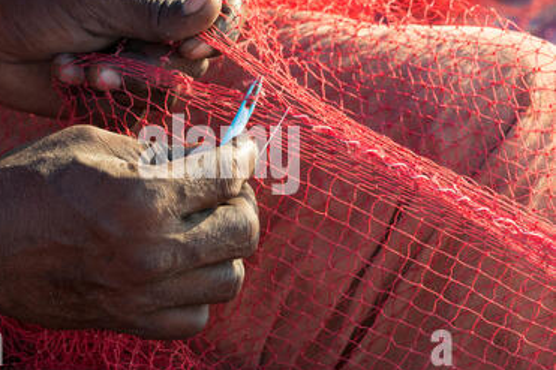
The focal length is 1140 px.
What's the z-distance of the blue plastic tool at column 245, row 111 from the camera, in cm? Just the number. 42.8
